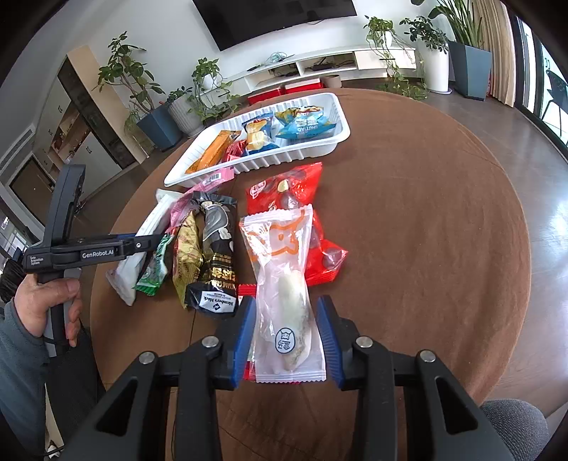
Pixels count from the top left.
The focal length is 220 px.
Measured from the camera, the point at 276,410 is 108 millimetres away.
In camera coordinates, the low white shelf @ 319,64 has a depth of 1385 millimetres.
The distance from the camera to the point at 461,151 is 175 millimetres.
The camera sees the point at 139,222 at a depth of 317 millimetres.
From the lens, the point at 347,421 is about 91 millimetres away.
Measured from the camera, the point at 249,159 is 237 millimetres away.
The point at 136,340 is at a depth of 173 millimetres.
